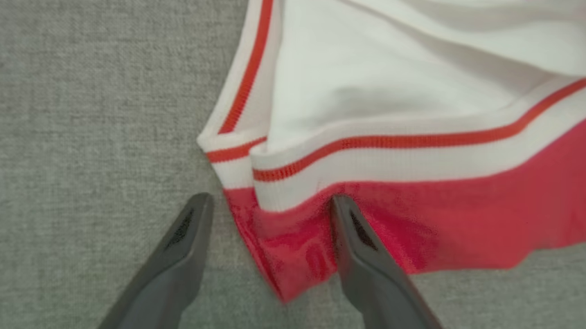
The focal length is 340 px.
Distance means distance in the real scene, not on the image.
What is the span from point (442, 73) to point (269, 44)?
58 mm

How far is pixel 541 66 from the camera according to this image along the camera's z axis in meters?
0.126

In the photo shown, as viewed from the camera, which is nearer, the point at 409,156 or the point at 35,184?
the point at 35,184

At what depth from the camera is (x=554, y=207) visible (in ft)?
0.396

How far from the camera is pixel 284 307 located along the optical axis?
9.5cm

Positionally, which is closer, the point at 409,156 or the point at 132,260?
the point at 132,260

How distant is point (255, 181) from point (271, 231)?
15 millimetres

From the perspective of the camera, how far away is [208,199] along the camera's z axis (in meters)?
0.092

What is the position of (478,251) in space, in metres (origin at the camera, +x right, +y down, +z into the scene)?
(0.059, 0.028, 0.111)

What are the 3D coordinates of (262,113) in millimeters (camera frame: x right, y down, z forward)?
(-10, -16, 104)

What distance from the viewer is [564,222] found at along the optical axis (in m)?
0.122

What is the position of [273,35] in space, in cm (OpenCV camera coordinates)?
(-0.6, -4.2, 11.1)

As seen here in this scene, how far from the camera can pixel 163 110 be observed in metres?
0.099

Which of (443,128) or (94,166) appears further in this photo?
(443,128)

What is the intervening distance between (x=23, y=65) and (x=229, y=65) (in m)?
0.061

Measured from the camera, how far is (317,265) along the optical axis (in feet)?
0.326

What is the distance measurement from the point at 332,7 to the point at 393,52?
1.00 inches

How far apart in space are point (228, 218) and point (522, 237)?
96 mm

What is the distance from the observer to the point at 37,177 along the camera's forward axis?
86 millimetres

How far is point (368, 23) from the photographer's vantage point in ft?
0.390
